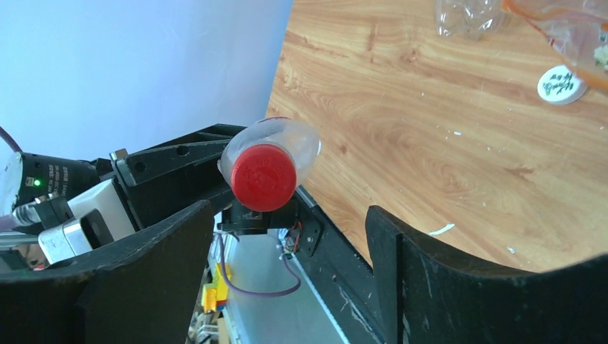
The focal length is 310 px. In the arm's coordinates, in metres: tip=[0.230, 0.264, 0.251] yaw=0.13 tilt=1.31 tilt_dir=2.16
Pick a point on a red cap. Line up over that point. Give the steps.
Red cap: pixel (262, 178)
Where the gripper would land: (288, 207)
Offset right in the image ≈ 0.003 m
Offset up in the image ≈ 0.013 m
Image right, in the arm's axes = (cos(yaw), sin(yaw)) = (cos(0.13), sin(0.13)) = (0.992, 0.130)
Image up, in the arm's axes = (-sin(yaw), cos(yaw)) = (-0.130, 0.992)
Move = offset right * image right + offset up * image up = 0.003 * (0.992, 0.130) + 0.013 * (-0.130, 0.992) = (0.001, 0.013) m
Target = tip + move = (0.230, 0.264) + (0.001, 0.013) = (0.231, 0.277) m
Distance to move = sqrt(0.001^2 + 0.013^2) = 0.013 m
Lined up before moving (within 0.02 m)? 0.013 < 0.02, so yes
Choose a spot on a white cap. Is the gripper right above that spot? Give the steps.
White cap: pixel (562, 87)
Where the gripper would land: (288, 207)
Offset right in the image ≈ 0.042 m
Offset up in the image ≈ 0.095 m
Image right, in the arm's axes = (cos(yaw), sin(yaw)) = (cos(0.13), sin(0.13)) = (0.992, 0.130)
Image up, in the arm's axes = (-sin(yaw), cos(yaw)) = (-0.130, 0.992)
Move = offset right * image right + offset up * image up = 0.042 * (0.992, 0.130) + 0.095 * (-0.130, 0.992) = (0.029, 0.100) m
Target = tip + move = (0.230, 0.264) + (0.029, 0.100) = (0.259, 0.364) m
Distance to move = sqrt(0.029^2 + 0.100^2) = 0.104 m
Lined up (within 0.02 m)? 0.104 >= 0.02, so no
